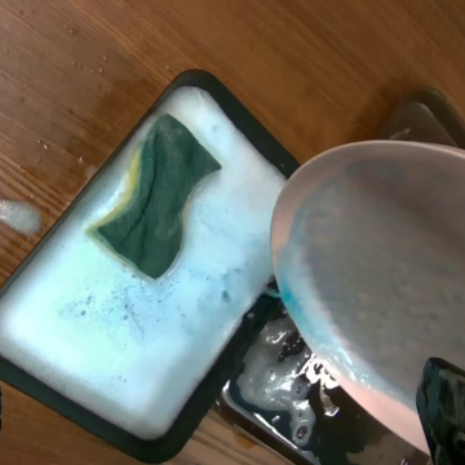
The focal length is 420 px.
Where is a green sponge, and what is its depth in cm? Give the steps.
Pixel: (138, 230)
Edge pixels: (123, 259), (196, 140)
Apparent span = √((196 − 123)² + (259 − 140)²) = 140 px
Physical span ≈ 11.4 cm
Depth = focal length × physical span / apparent span = 420 × 11.4 / 140 = 34.2 cm
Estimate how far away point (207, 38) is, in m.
0.366
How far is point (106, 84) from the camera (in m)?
0.336
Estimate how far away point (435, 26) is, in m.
0.464
